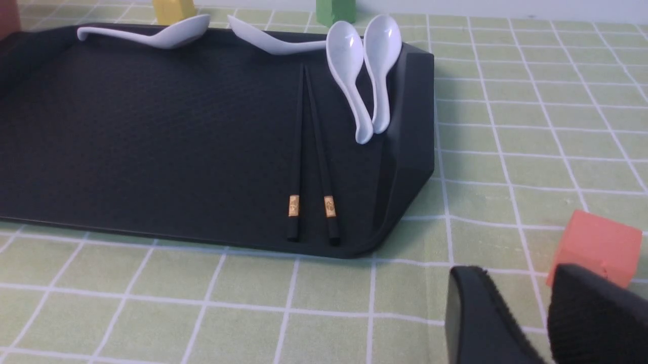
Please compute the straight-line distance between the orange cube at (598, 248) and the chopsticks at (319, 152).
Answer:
Around 209 mm
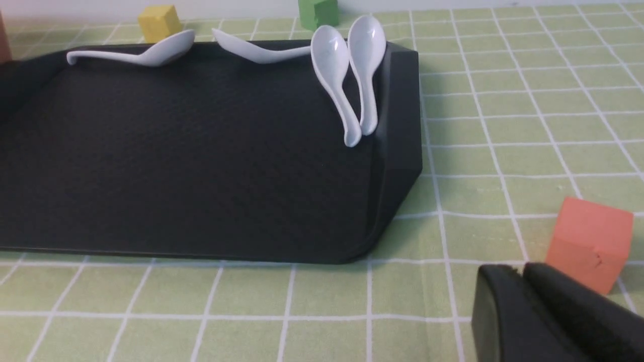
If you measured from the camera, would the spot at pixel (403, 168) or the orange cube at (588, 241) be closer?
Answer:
The orange cube at (588, 241)
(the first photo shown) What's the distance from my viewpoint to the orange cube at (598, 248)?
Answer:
Around 258 mm
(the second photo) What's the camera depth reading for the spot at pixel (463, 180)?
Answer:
Around 349 mm
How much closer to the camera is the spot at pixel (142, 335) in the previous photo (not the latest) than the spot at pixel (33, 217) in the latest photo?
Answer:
92 mm
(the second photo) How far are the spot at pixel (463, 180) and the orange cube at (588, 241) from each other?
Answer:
Around 110 mm
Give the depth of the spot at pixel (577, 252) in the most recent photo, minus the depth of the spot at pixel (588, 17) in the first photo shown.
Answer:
-309 mm
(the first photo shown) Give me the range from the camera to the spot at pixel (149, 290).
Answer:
Around 286 mm
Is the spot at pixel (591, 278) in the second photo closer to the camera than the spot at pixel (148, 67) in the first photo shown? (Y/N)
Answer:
Y
